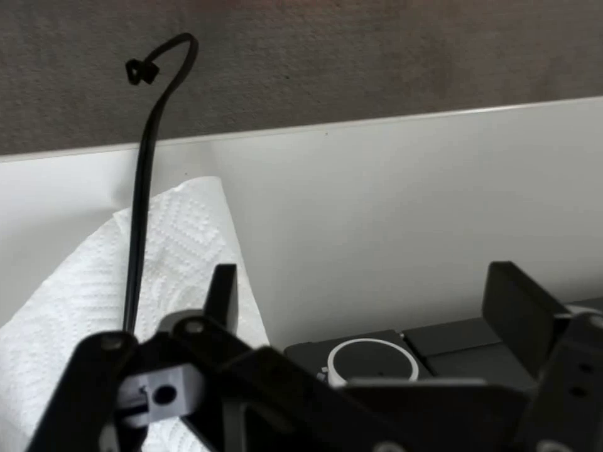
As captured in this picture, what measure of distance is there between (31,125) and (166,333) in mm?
991

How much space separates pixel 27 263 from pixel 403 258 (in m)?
0.217

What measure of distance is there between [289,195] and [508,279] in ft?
0.470

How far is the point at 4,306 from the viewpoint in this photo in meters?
0.234

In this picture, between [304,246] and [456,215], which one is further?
[456,215]

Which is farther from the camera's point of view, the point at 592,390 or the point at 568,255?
the point at 568,255

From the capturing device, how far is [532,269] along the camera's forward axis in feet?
1.074

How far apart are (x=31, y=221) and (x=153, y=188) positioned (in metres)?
0.063

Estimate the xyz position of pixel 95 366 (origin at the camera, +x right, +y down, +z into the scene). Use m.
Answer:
(-0.045, 0.030, 0.097)

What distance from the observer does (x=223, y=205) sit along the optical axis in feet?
0.745

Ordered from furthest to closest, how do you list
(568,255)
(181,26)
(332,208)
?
(181,26), (568,255), (332,208)

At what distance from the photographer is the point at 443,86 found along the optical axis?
3.555 ft

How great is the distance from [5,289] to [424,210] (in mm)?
243

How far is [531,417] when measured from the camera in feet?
0.255

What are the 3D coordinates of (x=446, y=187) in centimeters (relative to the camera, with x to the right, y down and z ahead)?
(9.0, -2.4, 29.4)

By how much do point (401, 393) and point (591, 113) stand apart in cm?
29.3

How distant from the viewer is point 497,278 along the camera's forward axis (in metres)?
0.155

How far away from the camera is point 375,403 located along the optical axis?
0.291 ft

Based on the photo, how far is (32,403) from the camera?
0.212 meters

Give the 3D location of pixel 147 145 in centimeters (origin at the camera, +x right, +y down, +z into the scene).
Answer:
(-8.0, -4.1, 23.4)

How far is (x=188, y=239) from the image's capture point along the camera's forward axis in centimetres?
22.6

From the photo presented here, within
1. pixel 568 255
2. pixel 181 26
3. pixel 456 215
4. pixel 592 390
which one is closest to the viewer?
pixel 592 390

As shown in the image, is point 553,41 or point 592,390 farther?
point 553,41
